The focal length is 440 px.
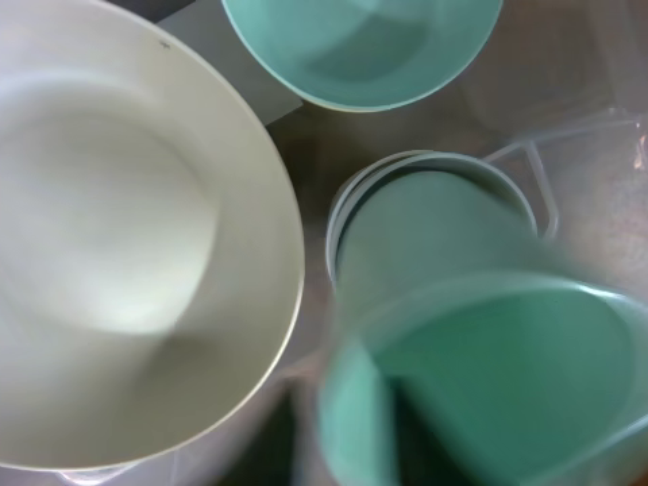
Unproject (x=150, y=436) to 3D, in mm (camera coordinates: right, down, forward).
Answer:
(-83, 94, 215)

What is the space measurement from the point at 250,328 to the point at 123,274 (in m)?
0.076

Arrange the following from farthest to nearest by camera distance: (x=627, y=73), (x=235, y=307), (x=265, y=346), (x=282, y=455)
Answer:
(x=627, y=73), (x=235, y=307), (x=265, y=346), (x=282, y=455)

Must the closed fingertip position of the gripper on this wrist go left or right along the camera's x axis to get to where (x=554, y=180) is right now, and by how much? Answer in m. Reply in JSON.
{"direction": "right", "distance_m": 0.143}

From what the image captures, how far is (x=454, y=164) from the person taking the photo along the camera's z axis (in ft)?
0.865

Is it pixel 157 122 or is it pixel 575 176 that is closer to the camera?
pixel 157 122

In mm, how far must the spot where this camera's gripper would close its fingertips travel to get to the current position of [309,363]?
195

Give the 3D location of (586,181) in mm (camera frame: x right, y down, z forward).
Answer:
(171, -40, 274)

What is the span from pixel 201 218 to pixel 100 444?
120 millimetres

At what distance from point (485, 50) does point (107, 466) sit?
0.296m

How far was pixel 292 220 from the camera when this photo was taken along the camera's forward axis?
18.9 cm

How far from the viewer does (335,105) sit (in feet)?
0.639

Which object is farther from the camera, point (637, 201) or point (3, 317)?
point (637, 201)

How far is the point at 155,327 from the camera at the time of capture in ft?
0.805

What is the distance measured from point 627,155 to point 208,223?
0.867 ft

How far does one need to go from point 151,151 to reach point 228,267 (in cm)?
6.9

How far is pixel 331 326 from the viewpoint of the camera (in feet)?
0.920

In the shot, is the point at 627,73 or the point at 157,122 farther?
the point at 627,73

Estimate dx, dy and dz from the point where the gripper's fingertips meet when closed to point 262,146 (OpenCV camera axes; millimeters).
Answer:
(-30, -74, 89)

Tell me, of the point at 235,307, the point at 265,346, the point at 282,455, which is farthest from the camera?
the point at 235,307

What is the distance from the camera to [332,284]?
0.894 ft

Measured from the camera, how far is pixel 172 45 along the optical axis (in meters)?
0.171

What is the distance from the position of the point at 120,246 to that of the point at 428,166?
0.178m

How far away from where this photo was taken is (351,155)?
0.259 metres

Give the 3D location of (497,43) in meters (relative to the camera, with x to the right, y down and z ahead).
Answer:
(0.103, -0.118, 0.252)

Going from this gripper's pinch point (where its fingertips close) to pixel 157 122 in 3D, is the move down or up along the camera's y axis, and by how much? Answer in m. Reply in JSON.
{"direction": "up", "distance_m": 0.092}

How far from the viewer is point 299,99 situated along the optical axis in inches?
9.78
